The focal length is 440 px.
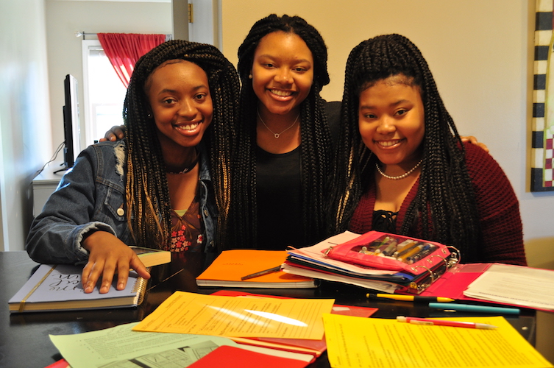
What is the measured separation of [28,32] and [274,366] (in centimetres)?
502

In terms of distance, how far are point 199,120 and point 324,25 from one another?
0.99 meters

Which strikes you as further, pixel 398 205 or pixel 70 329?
pixel 398 205

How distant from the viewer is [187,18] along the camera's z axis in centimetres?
302

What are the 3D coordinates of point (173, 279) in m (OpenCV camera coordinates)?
(-0.24, 0.22, 1.04)

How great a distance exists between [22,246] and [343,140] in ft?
10.6

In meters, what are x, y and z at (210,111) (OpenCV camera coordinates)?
(-0.23, -0.25, 1.53)

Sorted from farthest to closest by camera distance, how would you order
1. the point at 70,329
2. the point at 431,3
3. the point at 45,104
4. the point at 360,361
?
the point at 45,104 → the point at 431,3 → the point at 70,329 → the point at 360,361

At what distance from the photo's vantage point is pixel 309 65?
1.54 meters

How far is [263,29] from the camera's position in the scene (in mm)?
1565

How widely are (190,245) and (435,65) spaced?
1505 millimetres

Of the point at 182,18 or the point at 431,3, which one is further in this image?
the point at 182,18

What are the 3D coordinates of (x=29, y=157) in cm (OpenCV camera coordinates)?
(-235, -25, 422)

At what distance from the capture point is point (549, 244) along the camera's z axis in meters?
2.31

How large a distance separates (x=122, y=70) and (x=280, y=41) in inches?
221

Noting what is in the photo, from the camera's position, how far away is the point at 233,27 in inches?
82.8

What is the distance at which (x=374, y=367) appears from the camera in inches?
23.8

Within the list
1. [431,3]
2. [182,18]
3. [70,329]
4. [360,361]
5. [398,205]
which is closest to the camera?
[360,361]

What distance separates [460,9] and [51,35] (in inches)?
228

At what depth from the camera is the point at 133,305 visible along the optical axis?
0.87 meters

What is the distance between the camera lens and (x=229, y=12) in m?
2.09

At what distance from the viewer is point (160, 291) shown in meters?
0.96
